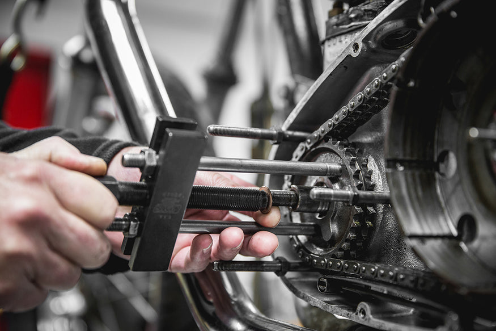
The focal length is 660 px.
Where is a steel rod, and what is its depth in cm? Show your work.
Location: (251, 165)
Edge pixels: (122, 160), (341, 170)
Span in pixels = √((341 − 122)² + (170 − 160)²) = 219 px
True span ≈ 13.4 cm
Depth = focal length × true span / span in pixels = 660 × 13.4 / 219 = 40.4 cm
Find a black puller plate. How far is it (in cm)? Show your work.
Location: (167, 199)
Edge pixels: (144, 271), (189, 128)
Span in pixels = √((189 − 144)² + (271 − 128)²) = 150 px
True span ≈ 8.4 cm
Depth = focal length × true span / span in pixels = 660 × 8.4 / 150 = 37.0 cm
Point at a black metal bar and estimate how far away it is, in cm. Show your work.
Location: (247, 227)
Edge pixels: (180, 226), (319, 230)
Span in pixels = √((319 − 180)² + (230 − 226)²) = 139 px
True span ≈ 9.1 cm
Depth = focal length × true span / span in pixels = 660 × 9.1 / 139 = 43.2 cm
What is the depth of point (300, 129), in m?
0.479
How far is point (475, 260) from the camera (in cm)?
34.3
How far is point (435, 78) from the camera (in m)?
0.361
